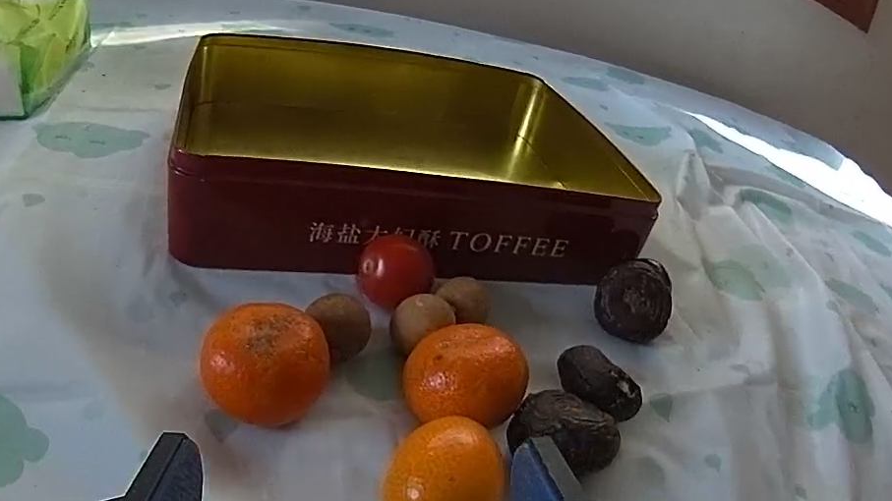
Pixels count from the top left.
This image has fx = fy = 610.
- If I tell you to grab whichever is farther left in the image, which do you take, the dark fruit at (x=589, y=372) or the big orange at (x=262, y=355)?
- the big orange
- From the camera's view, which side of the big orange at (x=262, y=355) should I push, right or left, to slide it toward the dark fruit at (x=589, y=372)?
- left
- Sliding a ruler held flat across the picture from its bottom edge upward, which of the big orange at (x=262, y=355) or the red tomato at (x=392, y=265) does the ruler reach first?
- the big orange
